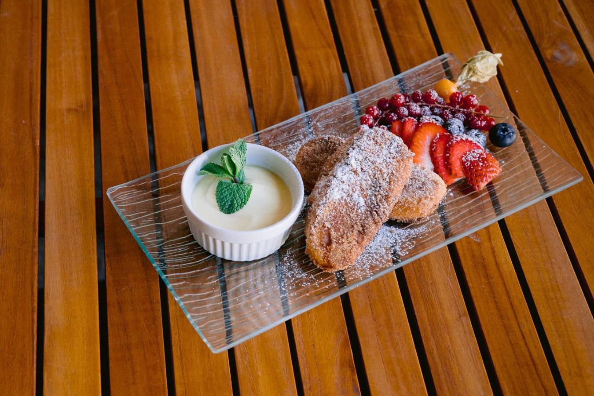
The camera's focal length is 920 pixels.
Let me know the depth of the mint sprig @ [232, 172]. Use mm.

611 millimetres.

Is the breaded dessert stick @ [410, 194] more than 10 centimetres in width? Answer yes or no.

No.

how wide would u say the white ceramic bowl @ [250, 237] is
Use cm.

8.1 centimetres.

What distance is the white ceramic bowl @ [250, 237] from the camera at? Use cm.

59.5 centimetres.

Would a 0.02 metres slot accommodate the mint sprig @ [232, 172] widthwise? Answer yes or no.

No.

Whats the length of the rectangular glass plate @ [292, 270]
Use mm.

309 millimetres.

